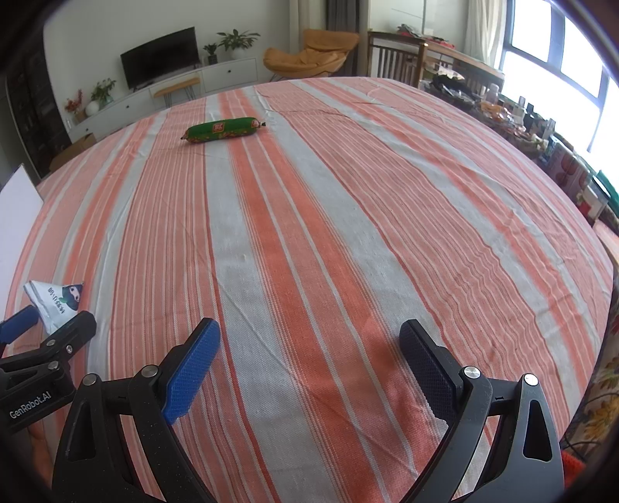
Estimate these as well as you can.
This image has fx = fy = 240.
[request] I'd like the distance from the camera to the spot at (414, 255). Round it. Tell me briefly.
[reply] Around 15 centimeters.
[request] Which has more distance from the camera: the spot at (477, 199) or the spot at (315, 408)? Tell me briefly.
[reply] The more distant is the spot at (477, 199).
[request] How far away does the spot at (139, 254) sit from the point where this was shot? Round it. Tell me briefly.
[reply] Around 15 centimeters.
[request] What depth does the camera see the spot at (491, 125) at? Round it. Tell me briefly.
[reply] Maybe 42 centimeters.
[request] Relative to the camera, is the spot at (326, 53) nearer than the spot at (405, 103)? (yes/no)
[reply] No.
